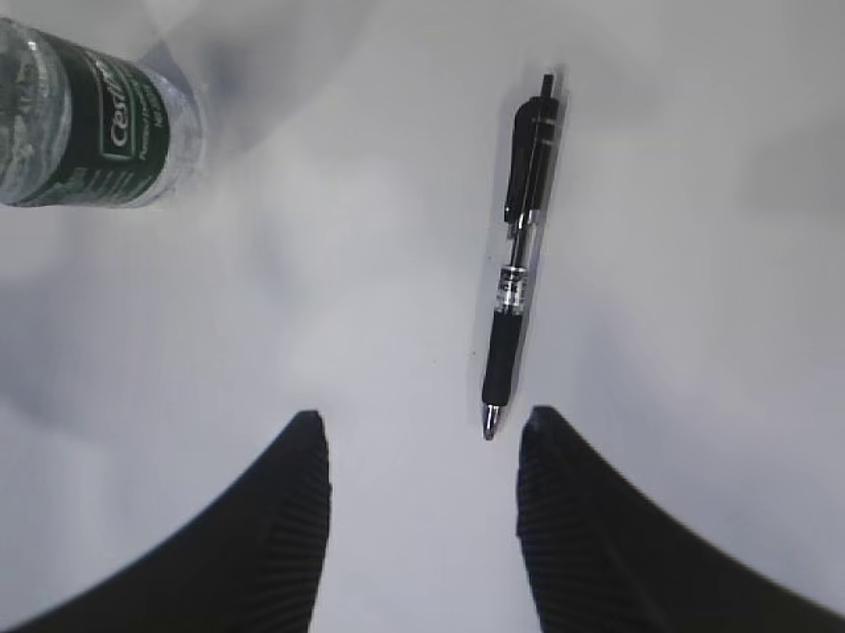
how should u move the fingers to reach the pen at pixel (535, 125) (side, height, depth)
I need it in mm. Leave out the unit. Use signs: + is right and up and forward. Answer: (48, 28, 152)
